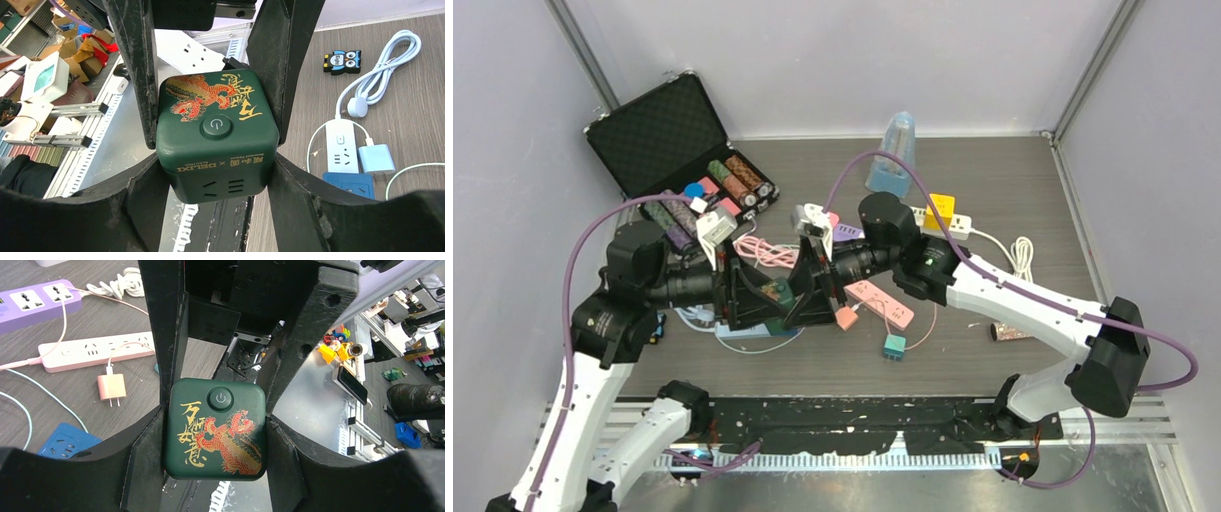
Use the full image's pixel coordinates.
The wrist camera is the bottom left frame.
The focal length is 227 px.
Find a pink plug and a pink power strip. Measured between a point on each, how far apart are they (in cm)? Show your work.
Pink plug: at (111, 387), depth: about 39.8 cm
Pink power strip: at (99, 350), depth: about 41.2 cm
Difference across the image: about 7.3 cm
Depth difference = 41.2 - 39.8 = 1.4 cm
Total distance = sqrt(difference across the image^2 + depth difference^2) = sqrt(7.3^2 + 1.4^2) = 7.4 cm
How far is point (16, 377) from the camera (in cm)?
35.6
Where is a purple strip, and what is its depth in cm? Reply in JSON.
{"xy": [38, 298], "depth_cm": 38.5}
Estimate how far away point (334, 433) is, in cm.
73.6
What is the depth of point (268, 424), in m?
0.12
